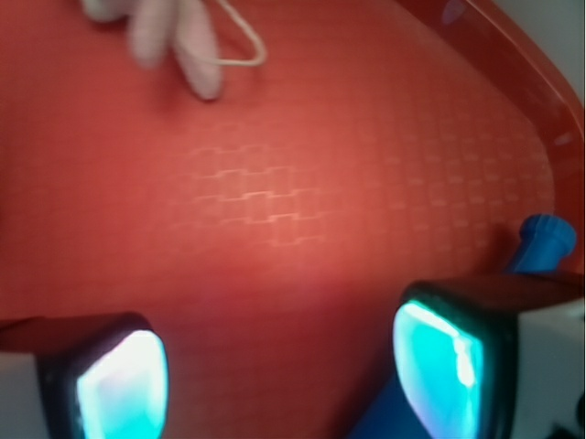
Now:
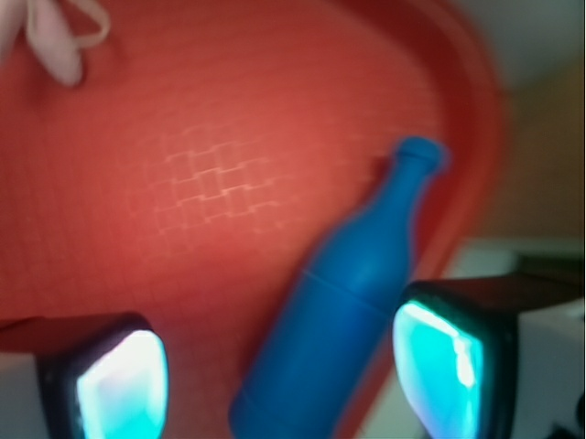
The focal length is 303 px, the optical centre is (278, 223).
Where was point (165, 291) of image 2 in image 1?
[275, 334]
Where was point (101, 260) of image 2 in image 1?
[218, 294]
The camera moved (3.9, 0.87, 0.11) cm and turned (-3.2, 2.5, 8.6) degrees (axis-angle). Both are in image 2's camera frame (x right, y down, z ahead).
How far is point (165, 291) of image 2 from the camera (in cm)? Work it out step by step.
Same point in image 1: (275, 334)
Lens distortion: small
With the camera's turn undone = (275, 334) rotated by (3.2, -2.5, -8.6) degrees = (277, 315)
Disparity in x = 277 − 165 = 112 px
Pixels from centre = 277 − 278 = -1 px
Depth = (focal length × move right − pixels from centre × move ahead) / disparity = (303 × 3.9 − (-1) × 0.11) / 112 = (1181.7 − (-0.11)) / 112 = 1181.81 / 112 = 10.6 cm
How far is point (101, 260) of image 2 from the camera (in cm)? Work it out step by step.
Same point in image 1: (218, 294)
Lens distortion: small
With the camera's turn undone = (218, 294) rotated by (3.2, -2.5, -8.6) degrees = (215, 286)
Disparity in x = 215 − 101 = 114 px
Pixels from centre = 215 − 278 = -63 px
Depth = (focal length × move right − pixels from centre × move ahead) / disparity = (303 × 3.9 − (-63) × 0.11) / 114 = (1181.7 − (-6.93)) / 114 = 1188.63 / 114 = 10.4 cm
